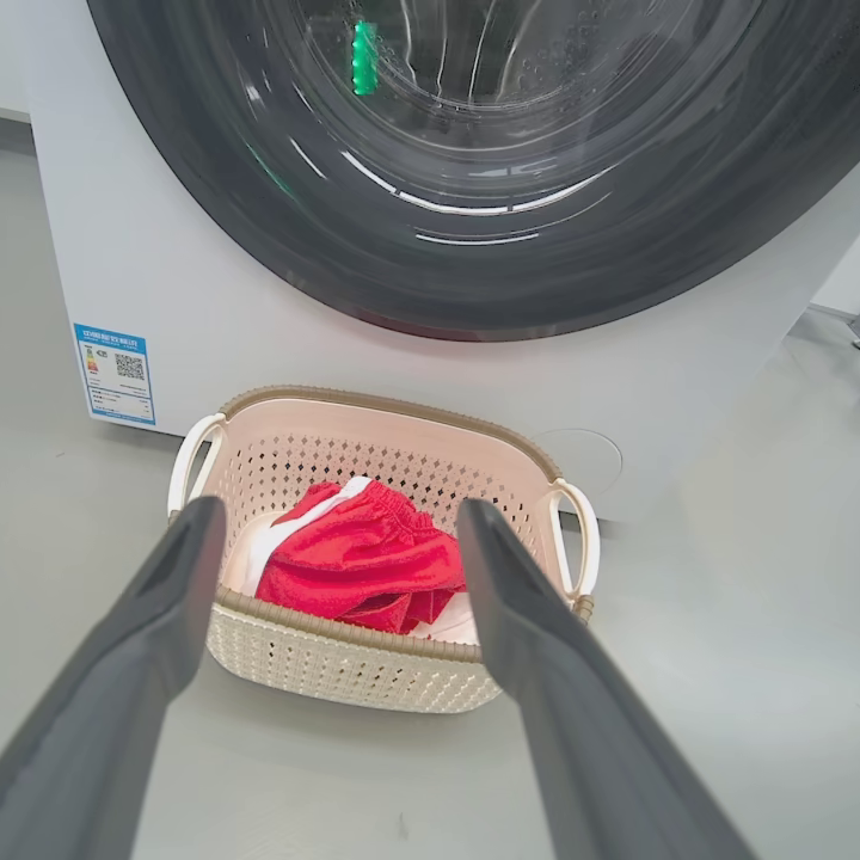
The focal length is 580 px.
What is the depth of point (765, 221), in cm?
33.2
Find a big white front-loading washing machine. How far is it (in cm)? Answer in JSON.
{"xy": [497, 210], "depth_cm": 36.5}
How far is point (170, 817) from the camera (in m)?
0.352
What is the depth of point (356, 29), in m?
0.342
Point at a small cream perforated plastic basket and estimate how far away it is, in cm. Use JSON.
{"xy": [289, 649], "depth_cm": 35.6}
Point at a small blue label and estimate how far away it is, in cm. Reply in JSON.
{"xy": [115, 354], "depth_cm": 51.4}
